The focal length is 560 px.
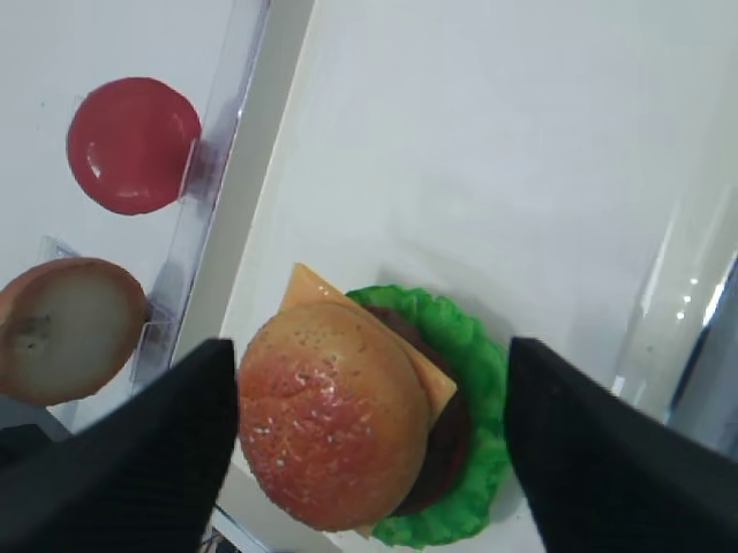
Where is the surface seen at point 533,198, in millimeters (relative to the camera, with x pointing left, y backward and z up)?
(-73, -256, 27)

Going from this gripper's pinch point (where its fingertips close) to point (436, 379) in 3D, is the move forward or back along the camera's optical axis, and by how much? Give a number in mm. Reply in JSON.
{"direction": "forward", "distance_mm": 95}

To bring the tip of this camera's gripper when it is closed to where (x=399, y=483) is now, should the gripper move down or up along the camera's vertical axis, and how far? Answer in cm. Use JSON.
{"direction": "down", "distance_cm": 5.5}

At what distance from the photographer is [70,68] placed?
1.499ft

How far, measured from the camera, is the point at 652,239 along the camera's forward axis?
230mm

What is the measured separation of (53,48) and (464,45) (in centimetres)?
37.2

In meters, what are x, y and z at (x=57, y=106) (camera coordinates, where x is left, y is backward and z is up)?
(0.258, -0.464, 0.124)

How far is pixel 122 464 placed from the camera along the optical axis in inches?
2.81

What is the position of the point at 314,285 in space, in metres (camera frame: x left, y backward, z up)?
(0.026, -0.247, -0.012)

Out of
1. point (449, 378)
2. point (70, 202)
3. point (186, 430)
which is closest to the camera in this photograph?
point (186, 430)

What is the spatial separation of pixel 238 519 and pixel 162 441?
0.985 feet

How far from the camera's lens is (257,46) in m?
0.329

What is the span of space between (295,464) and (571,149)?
17.3 cm

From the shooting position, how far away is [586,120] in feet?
0.806

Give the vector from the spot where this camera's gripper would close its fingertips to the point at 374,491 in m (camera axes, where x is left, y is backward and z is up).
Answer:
(-0.001, -0.075, -0.056)

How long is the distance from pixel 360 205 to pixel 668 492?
252mm

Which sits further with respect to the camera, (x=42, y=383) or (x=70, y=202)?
(x=70, y=202)

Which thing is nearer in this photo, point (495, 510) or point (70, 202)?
point (495, 510)

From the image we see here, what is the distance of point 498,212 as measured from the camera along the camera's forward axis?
26.5 cm

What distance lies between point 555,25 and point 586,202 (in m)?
0.081

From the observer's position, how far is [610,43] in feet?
0.792

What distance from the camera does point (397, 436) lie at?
7.78 inches

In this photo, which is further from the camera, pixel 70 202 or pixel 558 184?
pixel 70 202

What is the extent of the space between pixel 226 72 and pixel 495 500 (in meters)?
0.292

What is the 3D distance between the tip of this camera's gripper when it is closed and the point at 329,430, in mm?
80

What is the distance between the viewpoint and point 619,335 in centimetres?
23.5

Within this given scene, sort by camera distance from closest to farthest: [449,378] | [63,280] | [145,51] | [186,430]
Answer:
[186,430]
[449,378]
[63,280]
[145,51]
